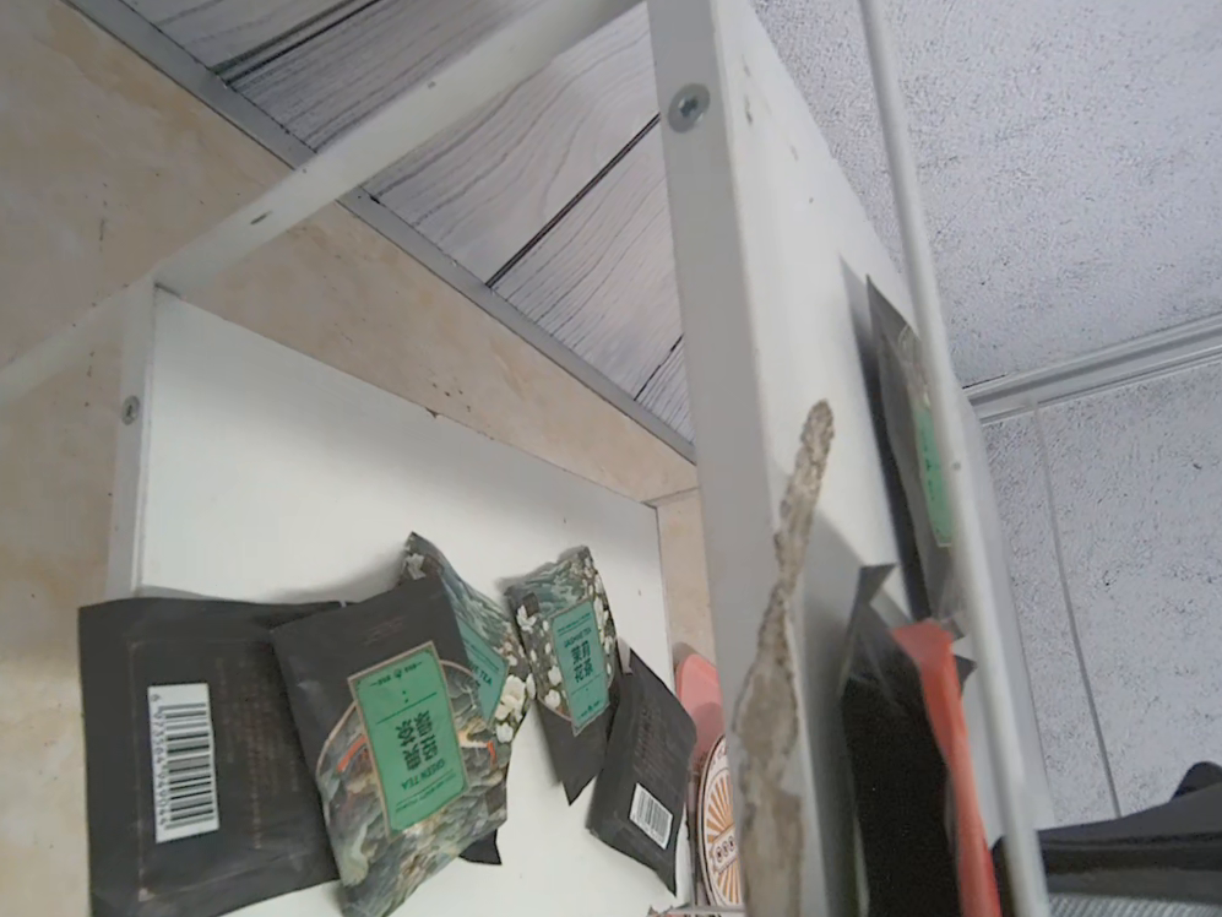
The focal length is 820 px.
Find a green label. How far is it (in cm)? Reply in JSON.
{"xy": [400, 692], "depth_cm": 26.2}
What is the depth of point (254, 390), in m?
0.251
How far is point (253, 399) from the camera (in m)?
0.250
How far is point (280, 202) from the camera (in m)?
0.205
